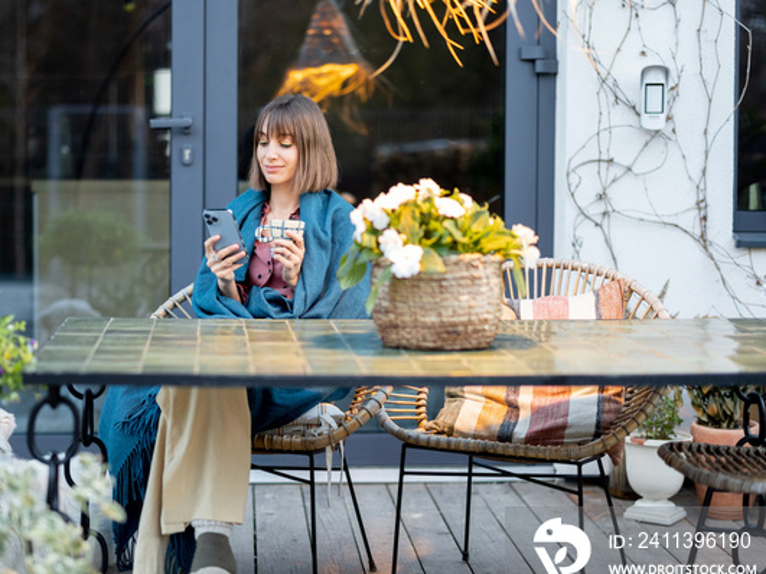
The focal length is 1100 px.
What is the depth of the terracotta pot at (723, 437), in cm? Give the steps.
Edges: (723, 428), (723, 520)
True span ≈ 27.9 cm
Span in the image = 520 - 428 = 92 px
Distance = focal length · true span / span in the image = 1100 · 27.9 / 92 = 333.6 cm
